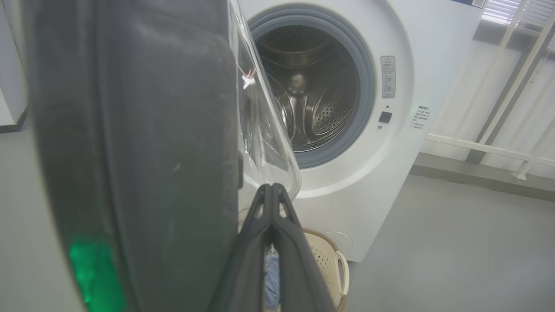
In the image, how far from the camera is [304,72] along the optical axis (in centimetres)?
74.5

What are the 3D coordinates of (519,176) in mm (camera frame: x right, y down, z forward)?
(1616, 60, 1359)

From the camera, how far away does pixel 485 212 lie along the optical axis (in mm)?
1060

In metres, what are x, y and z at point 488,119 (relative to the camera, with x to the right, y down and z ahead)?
(1.324, -0.307, 1.296)

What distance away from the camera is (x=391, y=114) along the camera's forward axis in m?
0.461

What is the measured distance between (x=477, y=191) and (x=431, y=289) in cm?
97.8

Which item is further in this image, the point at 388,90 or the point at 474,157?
the point at 474,157

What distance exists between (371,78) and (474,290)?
755 millimetres

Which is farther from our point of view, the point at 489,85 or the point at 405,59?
the point at 489,85

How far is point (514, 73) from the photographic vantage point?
3.784 feet

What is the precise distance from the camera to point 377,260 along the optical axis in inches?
28.08

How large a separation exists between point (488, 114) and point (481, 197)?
1.761 ft

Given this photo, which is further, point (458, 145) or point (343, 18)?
point (458, 145)

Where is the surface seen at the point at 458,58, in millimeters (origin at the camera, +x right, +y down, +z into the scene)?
(335, -204, 383)

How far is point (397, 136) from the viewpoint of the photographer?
0.465 metres

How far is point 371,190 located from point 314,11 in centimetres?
41.2

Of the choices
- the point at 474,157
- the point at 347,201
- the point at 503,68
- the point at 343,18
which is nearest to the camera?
the point at 343,18

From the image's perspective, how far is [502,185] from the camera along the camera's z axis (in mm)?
1289

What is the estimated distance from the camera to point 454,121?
133.4 centimetres

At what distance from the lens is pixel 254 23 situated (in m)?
0.404

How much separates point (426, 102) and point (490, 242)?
2.845 ft

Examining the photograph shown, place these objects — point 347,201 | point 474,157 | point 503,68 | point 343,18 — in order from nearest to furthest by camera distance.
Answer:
point 343,18
point 347,201
point 503,68
point 474,157

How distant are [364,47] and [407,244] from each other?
2.389 ft
